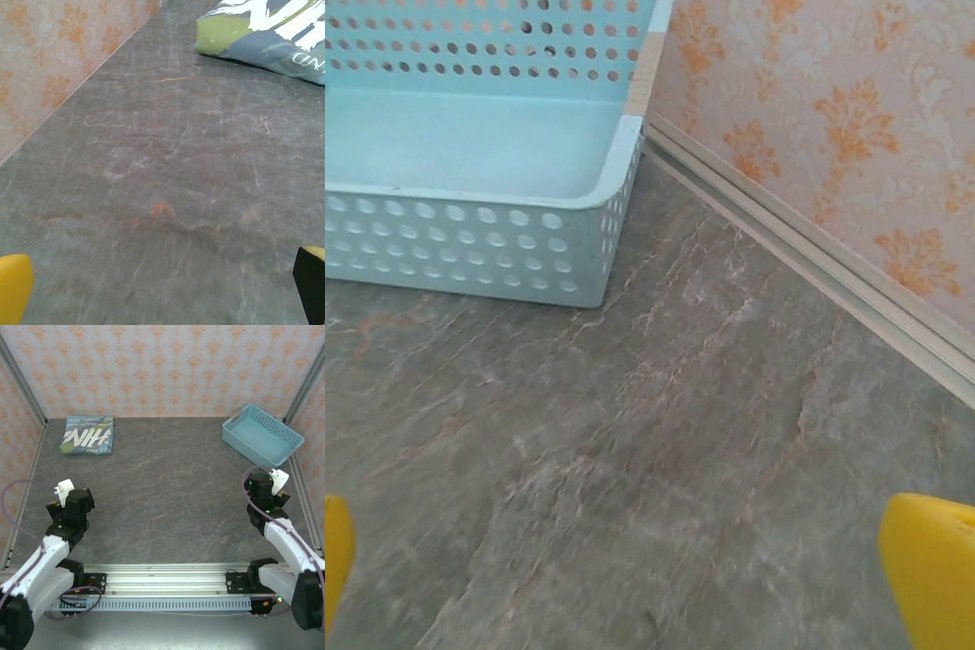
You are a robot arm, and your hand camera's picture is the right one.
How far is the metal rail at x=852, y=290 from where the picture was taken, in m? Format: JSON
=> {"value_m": 0.295}
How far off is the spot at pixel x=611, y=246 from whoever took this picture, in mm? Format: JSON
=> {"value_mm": 274}
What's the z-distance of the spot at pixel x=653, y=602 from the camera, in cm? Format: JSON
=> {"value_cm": 20.4}
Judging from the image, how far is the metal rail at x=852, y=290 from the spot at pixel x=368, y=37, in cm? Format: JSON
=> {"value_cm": 37.9}
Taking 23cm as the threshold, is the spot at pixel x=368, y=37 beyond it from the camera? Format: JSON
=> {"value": true}
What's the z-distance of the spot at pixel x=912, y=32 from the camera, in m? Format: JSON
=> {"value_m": 0.268}
